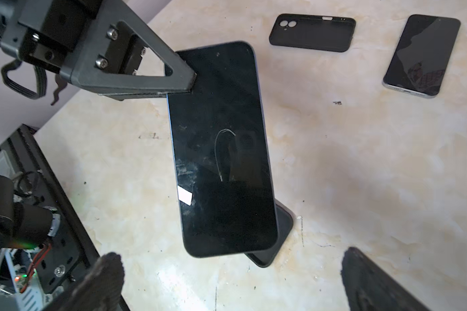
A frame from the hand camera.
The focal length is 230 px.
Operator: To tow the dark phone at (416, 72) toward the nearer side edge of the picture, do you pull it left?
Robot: No.
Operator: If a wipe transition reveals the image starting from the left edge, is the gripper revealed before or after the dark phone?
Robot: Before.
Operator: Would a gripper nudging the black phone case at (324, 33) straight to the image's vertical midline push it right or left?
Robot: Left.
